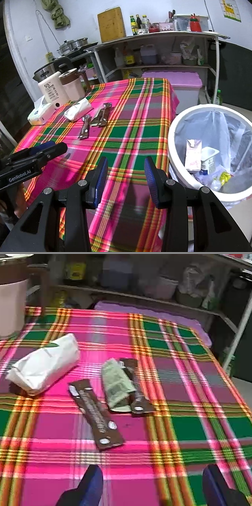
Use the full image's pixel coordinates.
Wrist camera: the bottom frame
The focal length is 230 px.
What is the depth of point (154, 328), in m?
0.441
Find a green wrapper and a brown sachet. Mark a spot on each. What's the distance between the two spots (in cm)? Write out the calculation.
Green wrapper: pixel (117, 385), depth: about 24.6 cm
Brown sachet: pixel (97, 420), depth: about 21.5 cm
Gap in the image plane: about 4.0 cm
Depth gap = 24.6 - 21.5 = 3.1 cm
Distance = sqrt(gap in the image plane^2 + depth gap^2) = sqrt(4.0^2 + 3.1^2) = 5.1 cm
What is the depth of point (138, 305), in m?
1.133
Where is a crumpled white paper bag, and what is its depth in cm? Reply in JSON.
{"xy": [45, 368], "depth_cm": 22.4}
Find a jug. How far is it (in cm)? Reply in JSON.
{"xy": [3, 300], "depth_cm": 26.1}
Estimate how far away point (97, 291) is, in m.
1.043
